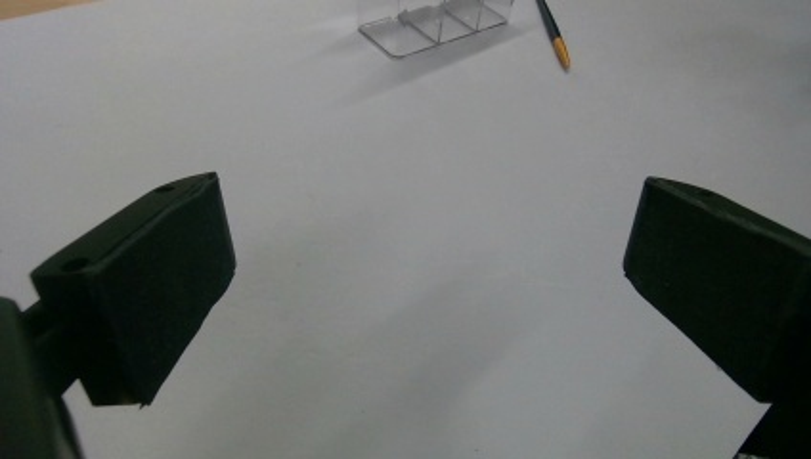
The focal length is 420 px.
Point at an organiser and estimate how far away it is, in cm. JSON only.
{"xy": [406, 25], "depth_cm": 30.8}
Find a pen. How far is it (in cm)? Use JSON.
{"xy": [553, 31], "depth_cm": 35.6}
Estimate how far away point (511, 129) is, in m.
0.281
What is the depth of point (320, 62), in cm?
31.3
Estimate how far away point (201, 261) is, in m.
0.078
